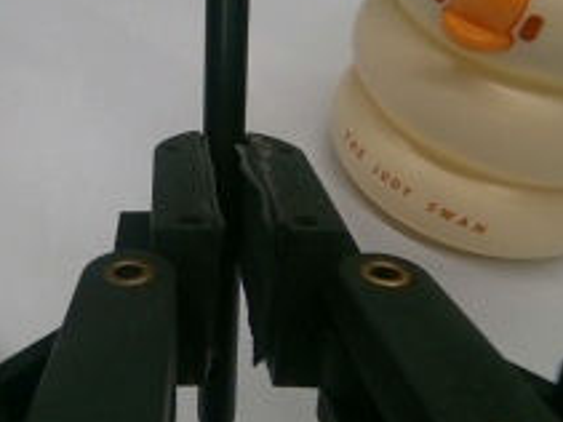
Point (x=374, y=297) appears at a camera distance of 0.07 metres.
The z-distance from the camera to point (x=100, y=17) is 0.27 metres.
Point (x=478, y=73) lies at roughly 0.15 metres from the camera.
